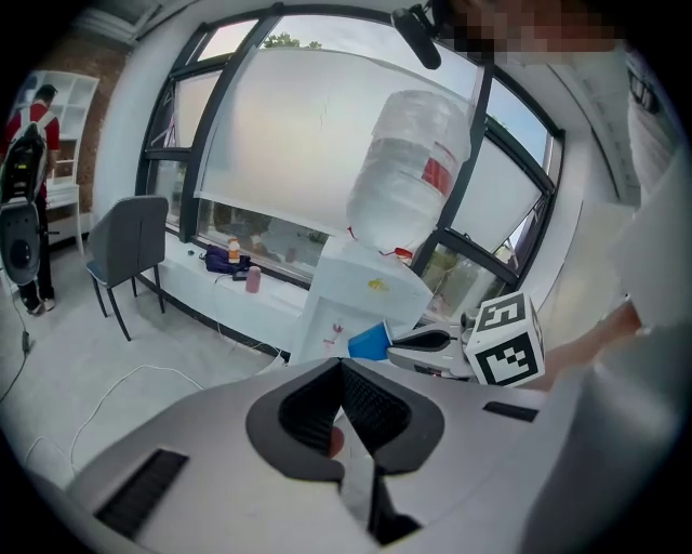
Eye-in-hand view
Let me know the depth of the cup at column 370, row 341. In centimeters, please. Format: JSON
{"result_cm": 25.0}
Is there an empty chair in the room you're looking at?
Yes, a grey one
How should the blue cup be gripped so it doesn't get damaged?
Gently, without squeezing it hard
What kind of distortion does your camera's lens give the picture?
Curved, fisheye-style distortion
